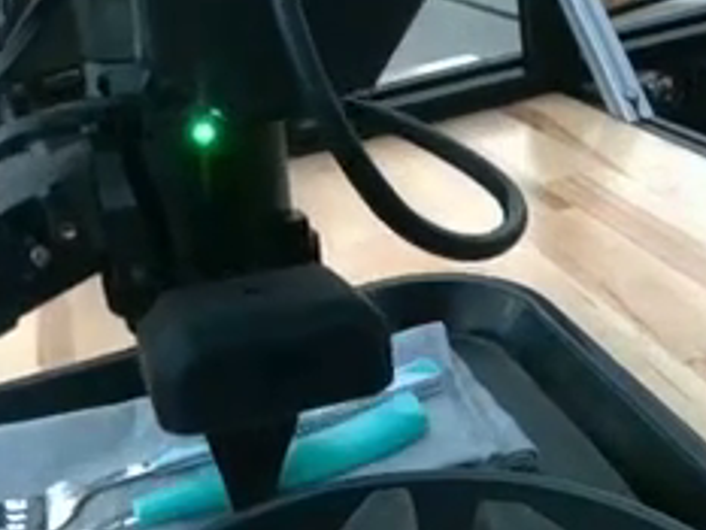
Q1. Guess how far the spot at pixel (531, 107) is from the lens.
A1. About 77.9 centimetres.

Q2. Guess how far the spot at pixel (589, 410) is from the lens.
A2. About 37.8 centimetres.

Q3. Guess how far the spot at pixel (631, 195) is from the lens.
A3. About 58.5 centimetres.

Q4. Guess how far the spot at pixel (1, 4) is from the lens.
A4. About 64.8 centimetres.

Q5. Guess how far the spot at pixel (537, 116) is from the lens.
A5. About 75.2 centimetres.

